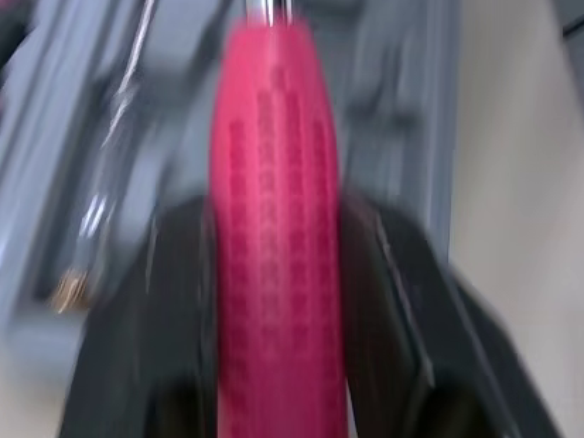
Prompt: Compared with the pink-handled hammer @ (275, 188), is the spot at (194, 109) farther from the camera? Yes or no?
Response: yes

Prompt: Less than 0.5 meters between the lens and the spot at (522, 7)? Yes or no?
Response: yes

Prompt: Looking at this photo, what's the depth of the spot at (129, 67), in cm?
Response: 17.8 centimeters, roughly.

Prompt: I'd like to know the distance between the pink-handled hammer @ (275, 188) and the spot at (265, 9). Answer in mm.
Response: Roughly 35 millimeters in a straight line.

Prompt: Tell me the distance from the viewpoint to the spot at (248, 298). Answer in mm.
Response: Roughly 80 millimeters from the viewpoint.

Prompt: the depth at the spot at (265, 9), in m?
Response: 0.097 meters, roughly.

